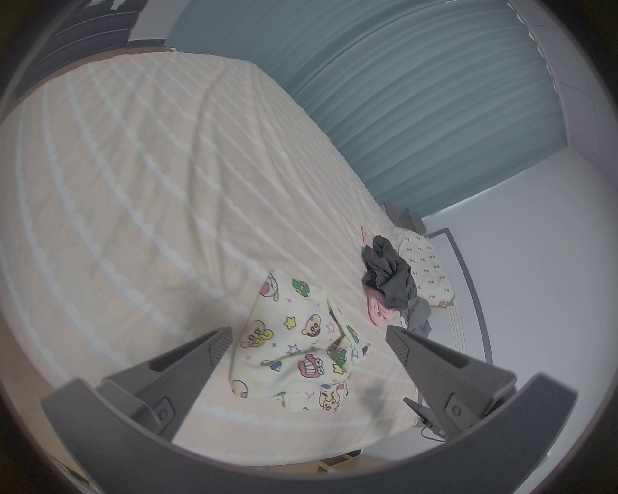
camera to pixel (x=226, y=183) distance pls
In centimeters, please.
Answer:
Close to 31.5 centimeters.
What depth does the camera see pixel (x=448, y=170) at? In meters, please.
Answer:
1.153 meters, roughly.
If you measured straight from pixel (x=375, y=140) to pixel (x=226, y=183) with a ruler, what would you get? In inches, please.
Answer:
That's roughly 53.4 inches.
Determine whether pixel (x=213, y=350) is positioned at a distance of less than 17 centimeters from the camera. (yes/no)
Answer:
yes
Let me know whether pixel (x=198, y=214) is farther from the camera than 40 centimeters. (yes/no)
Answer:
no
